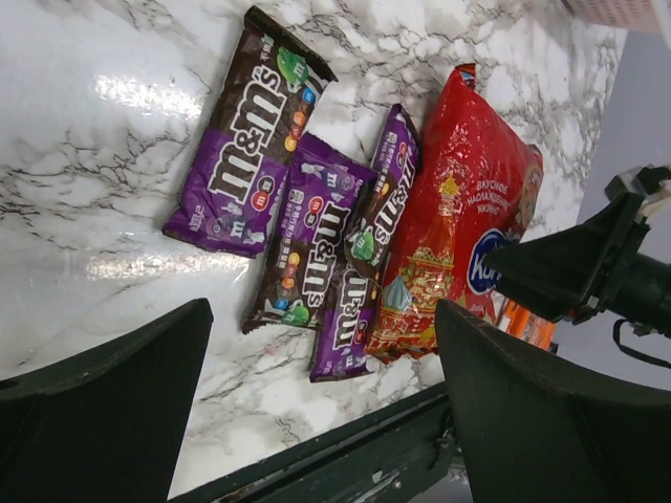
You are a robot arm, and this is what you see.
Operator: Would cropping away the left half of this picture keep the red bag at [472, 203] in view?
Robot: Yes
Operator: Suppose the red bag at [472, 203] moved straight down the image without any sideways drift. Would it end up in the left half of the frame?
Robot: No
